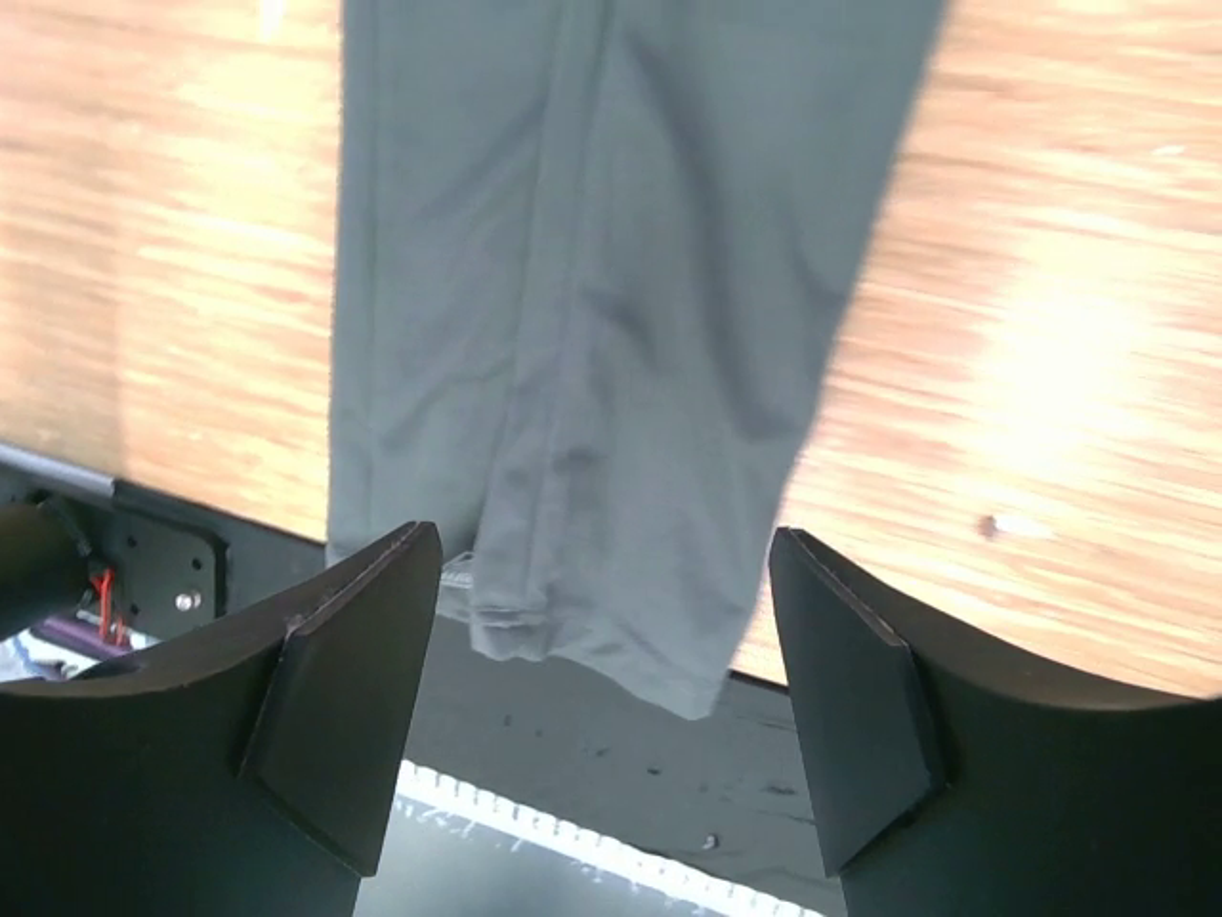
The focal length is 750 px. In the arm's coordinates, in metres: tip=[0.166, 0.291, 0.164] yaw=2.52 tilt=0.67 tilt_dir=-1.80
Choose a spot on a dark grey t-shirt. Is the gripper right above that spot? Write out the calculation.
Dark grey t-shirt: at (611, 287)
Where the gripper would land: (720, 407)
Offset right in the picture ≈ -0.043 m
Offset up in the picture ≈ 0.044 m
Picture right, in the arm's axes = (cos(yaw), sin(yaw)) = (cos(2.52), sin(2.52)) = (-0.813, 0.582)
Picture up, in the arm's axes = (-sin(yaw), cos(yaw)) = (-0.582, -0.813)
Move = offset right × picture right + offset up × picture up = -0.043 × (-0.813, 0.582) + 0.044 × (-0.582, -0.813) = (0.009, -0.061) m
Target = tip + move = (0.166, 0.291) + (0.009, -0.061) = (0.175, 0.230) m
Length of the move = √(0.009² + (-0.061)²) = 0.062 m
Lined up (within 0.02 m)? 0.062 ≥ 0.02, so no
